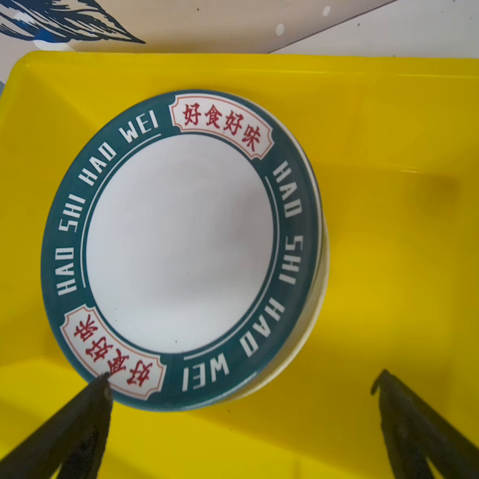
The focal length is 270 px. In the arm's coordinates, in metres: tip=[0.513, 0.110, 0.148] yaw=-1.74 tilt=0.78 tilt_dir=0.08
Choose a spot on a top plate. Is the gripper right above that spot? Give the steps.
Top plate: pixel (184, 244)
Going straight down, the gripper lands at: (264, 367)
Gap right in the image ~ -0.055 m
Gap up in the image ~ 0.068 m
Image right, in the arm's axes = (cos(yaw), sin(yaw)) = (cos(-1.74), sin(-1.74)) = (-0.168, -0.986)
Image up, in the arm's axes = (-sin(yaw), cos(yaw)) = (0.986, -0.168)
Move = gap right * image right + gap up * image up = -0.055 * (-0.168, -0.986) + 0.068 * (0.986, -0.168) = (0.076, 0.043) m
New position = tip + move = (0.513, 0.110) + (0.076, 0.043) = (0.589, 0.153) m
Distance to move = sqrt(0.076**2 + 0.043**2) = 0.087 m
Lined up (within 0.02 m)? 0.087 >= 0.02, so no
